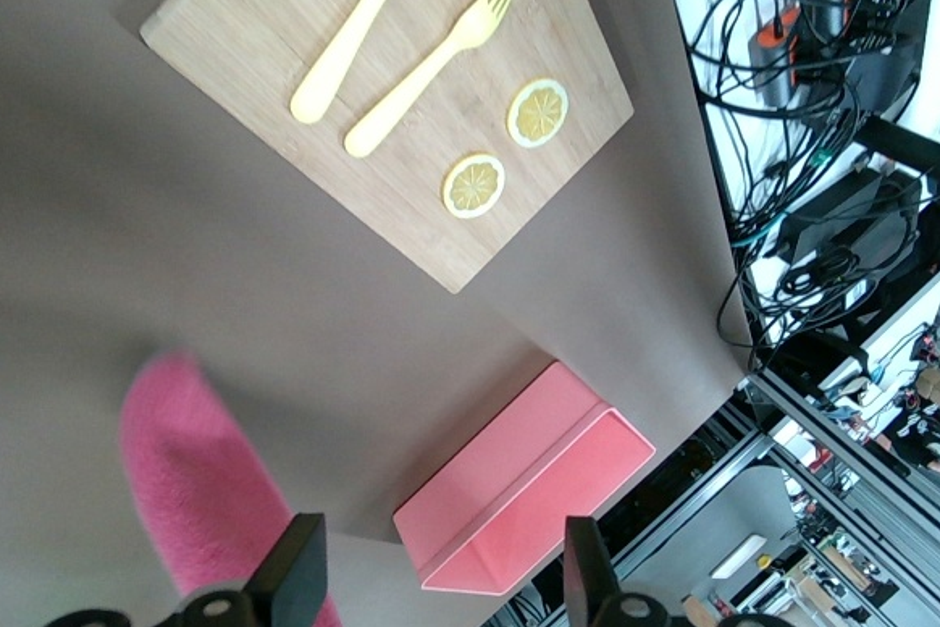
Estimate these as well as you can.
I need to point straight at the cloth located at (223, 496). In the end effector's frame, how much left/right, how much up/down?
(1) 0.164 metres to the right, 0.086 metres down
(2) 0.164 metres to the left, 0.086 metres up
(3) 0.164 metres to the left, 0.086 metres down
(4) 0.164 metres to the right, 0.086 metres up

3

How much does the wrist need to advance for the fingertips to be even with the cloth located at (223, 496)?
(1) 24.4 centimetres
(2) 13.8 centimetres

1

